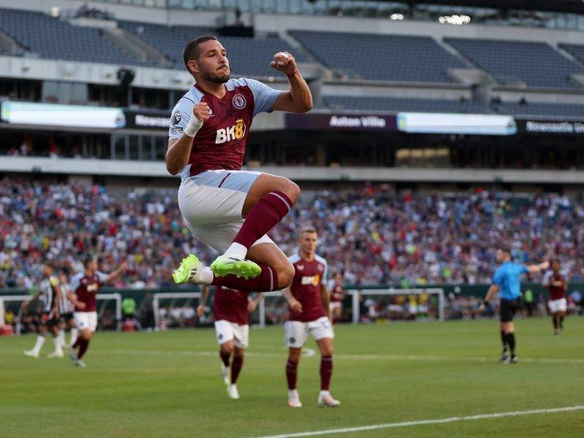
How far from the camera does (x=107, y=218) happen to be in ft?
160

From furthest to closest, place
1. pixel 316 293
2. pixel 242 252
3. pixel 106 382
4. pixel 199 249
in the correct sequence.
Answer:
1. pixel 199 249
2. pixel 106 382
3. pixel 316 293
4. pixel 242 252

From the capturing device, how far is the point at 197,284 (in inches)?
347

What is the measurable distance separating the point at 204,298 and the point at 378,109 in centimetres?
4419

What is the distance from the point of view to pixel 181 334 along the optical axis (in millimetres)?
38178

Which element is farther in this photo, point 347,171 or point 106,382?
point 347,171

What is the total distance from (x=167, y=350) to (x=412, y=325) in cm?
1661

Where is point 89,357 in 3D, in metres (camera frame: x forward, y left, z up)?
(26.50, 5.10, -3.49)

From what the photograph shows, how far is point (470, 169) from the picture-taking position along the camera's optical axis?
6655 centimetres

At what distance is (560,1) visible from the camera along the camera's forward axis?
251ft

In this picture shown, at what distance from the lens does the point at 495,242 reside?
56.6m

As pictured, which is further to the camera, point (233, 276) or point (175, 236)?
point (175, 236)

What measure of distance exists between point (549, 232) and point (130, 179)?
23.6 meters

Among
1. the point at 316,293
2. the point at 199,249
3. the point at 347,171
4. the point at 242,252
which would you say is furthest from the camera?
the point at 347,171

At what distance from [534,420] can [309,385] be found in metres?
6.28

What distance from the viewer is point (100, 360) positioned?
84.5ft

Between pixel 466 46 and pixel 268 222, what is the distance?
6699cm

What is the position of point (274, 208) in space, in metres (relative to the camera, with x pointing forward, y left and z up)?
(8.68, 0.15, 0.08)

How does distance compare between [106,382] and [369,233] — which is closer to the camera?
[106,382]

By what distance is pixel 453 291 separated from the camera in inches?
1945

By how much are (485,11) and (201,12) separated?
21.7 metres

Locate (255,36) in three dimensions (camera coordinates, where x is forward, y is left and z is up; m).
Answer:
(66.96, 2.34, 11.53)

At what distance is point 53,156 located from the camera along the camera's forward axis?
54961mm
